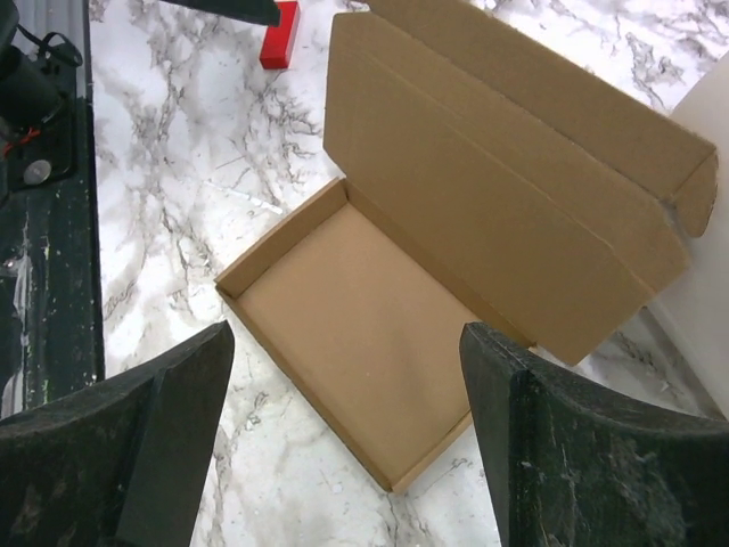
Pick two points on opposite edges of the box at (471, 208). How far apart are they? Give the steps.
Physical span ~ 25.5 cm
Edge pixels: (340, 436), (560, 57)
Span in pixels = sqrt((560 - 340)**2 + (436 - 57)**2) = 438 px
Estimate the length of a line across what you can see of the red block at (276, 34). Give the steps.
Physical span ~ 3.1 cm
Edge pixels: (266, 32), (294, 38)
Span in pixels = sqrt((294 - 266)**2 + (38 - 32)**2) = 29 px
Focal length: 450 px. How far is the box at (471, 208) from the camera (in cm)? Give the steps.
Depth = focal length * physical span / span in pixels = 450 * 25.5 / 438 = 26.2 cm
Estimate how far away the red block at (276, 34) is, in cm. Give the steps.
Depth = focal length * physical span / span in pixels = 450 * 3.1 / 29 = 48.1 cm
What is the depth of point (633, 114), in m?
0.180
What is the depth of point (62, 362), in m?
0.373
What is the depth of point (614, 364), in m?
0.311
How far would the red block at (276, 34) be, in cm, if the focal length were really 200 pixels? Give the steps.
Depth = focal length * physical span / span in pixels = 200 * 3.1 / 29 = 21.4 cm
